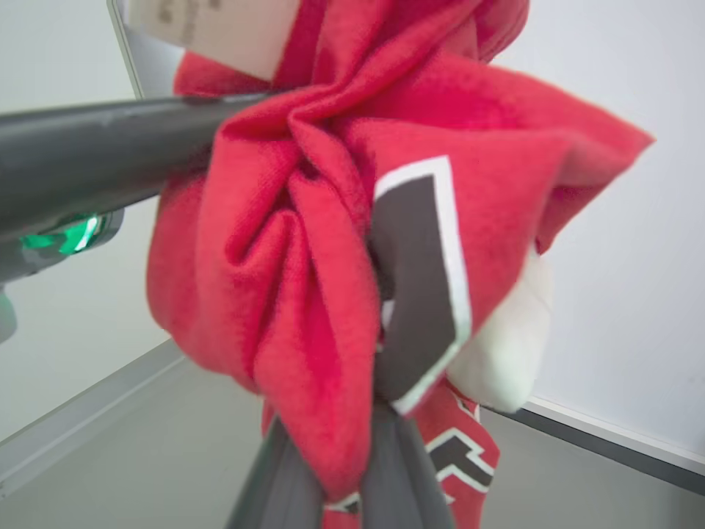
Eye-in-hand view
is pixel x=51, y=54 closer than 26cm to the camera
no

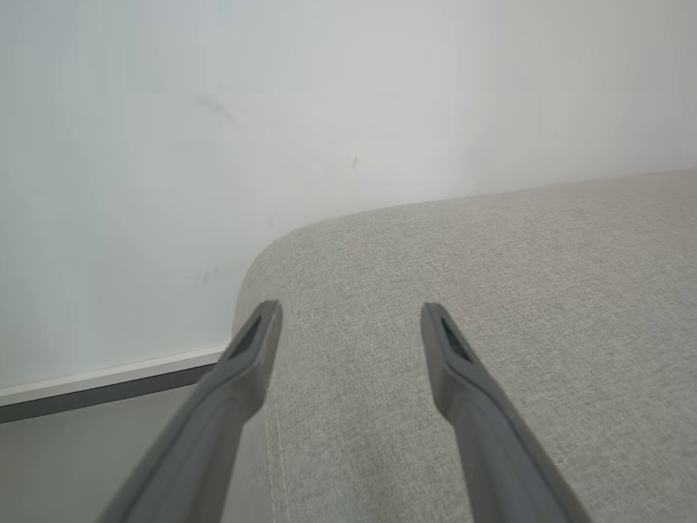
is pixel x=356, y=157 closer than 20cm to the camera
no

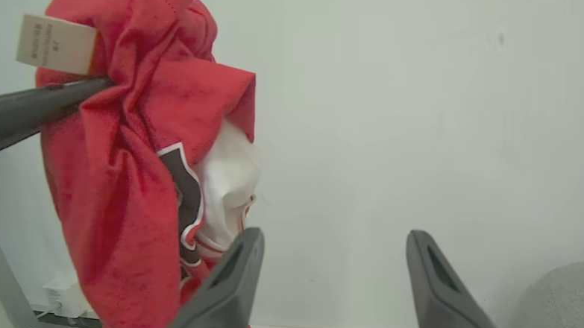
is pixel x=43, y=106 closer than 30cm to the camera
yes

